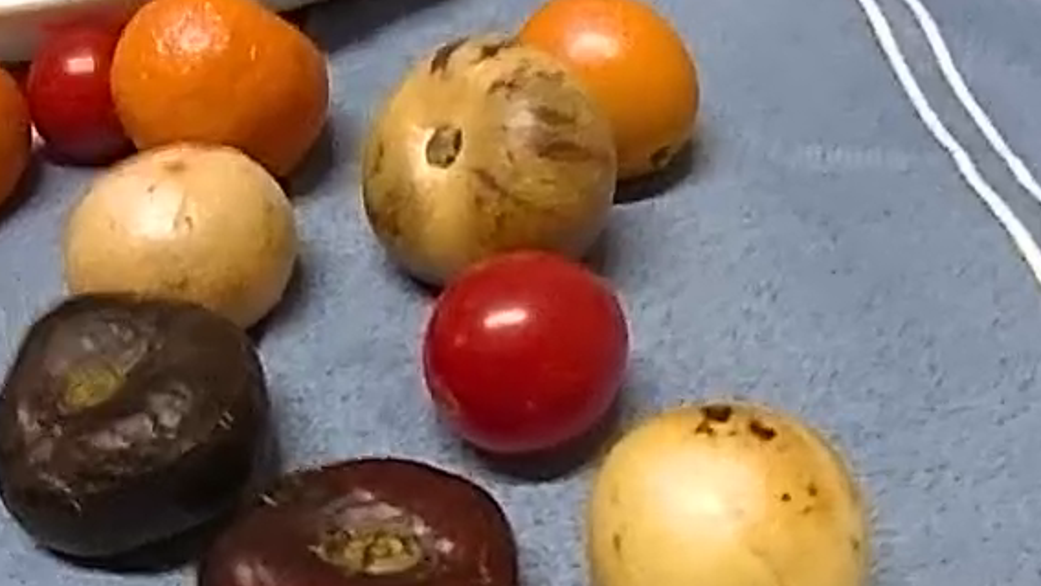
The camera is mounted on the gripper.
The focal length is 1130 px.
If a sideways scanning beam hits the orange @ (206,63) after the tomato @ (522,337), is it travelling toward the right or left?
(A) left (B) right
A
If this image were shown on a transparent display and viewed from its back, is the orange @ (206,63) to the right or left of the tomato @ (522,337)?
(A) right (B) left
A
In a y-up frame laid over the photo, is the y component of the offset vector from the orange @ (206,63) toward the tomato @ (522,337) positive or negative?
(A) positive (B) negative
B
